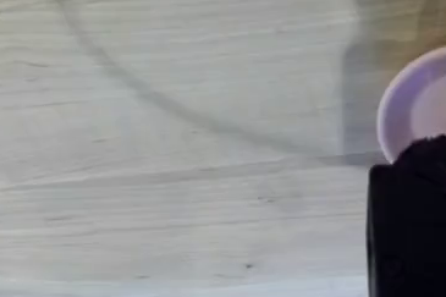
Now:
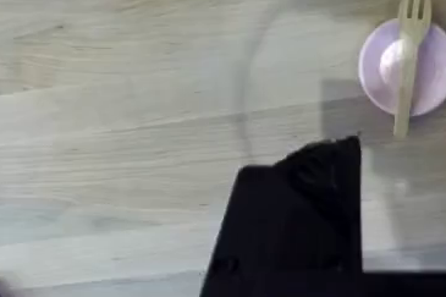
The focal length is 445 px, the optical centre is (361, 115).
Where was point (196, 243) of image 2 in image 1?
out of view
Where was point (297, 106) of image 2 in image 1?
[271, 164]
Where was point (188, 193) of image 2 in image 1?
[116, 265]
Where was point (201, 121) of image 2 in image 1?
[115, 180]
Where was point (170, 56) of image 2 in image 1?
[37, 86]
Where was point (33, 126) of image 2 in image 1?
out of view
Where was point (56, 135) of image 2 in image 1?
out of view
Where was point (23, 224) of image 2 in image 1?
out of view
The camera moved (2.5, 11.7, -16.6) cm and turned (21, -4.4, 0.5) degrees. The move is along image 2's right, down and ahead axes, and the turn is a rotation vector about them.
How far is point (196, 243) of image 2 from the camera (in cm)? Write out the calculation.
Match in image 1: out of view, so can't triangulate
Estimated depth ≈ 40.5 cm
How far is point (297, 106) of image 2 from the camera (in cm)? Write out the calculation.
Match in image 1: (271, 164)
Lens distortion: small
Without the rotation = (271, 164) rotated by (-21, 4.4, -0.5) degrees = (299, 343)
Disparity in y = 343 − 106 = 237 px
Pixels from centre = 343 − 115 = 228 px
Depth = (focal length × move down − pixels from centre × move ahead) / disparity = (445 × 11.7 − 228 × (-16.6)) / 237 = (5206.5 − (-3784.8)) / 237 = 8991.3 / 237 = 37.9 cm
